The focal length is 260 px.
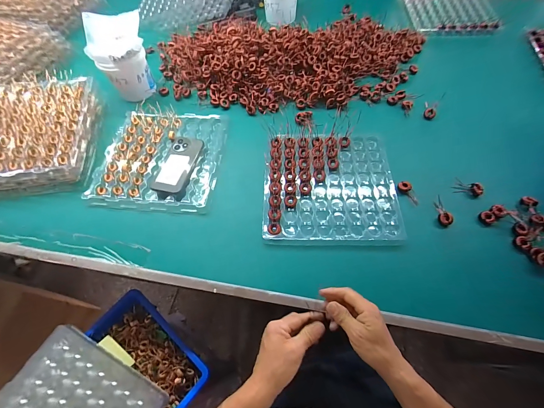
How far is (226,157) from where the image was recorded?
650mm

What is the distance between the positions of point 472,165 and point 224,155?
0.82 metres

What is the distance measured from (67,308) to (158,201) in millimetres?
643

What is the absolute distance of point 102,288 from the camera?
116.9cm

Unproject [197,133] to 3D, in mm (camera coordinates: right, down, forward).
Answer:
(-195, -185, 690)

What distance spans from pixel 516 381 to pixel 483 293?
639 mm

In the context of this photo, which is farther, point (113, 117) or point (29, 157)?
point (113, 117)

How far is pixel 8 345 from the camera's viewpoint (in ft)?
2.47

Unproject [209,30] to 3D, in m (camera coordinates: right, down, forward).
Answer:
(-0.195, -0.538, 0.819)

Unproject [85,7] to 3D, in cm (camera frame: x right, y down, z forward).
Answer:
(-67.0, -70.4, 94.9)

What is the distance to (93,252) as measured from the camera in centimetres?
54.3

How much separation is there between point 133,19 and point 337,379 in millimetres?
888

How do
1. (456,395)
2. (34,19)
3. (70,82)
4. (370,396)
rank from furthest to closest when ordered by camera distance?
(456,395) → (34,19) → (70,82) → (370,396)

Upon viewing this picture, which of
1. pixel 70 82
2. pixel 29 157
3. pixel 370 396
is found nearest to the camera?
pixel 370 396

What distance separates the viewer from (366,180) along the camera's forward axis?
0.61 m

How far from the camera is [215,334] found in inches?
41.79

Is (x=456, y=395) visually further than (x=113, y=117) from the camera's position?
Yes

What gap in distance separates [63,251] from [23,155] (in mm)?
252

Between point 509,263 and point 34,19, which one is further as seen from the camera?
point 34,19

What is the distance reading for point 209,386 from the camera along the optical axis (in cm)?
86.6

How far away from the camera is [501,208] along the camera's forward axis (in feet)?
1.72

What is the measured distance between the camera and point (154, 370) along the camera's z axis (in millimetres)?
596

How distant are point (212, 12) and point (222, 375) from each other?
120.1 cm
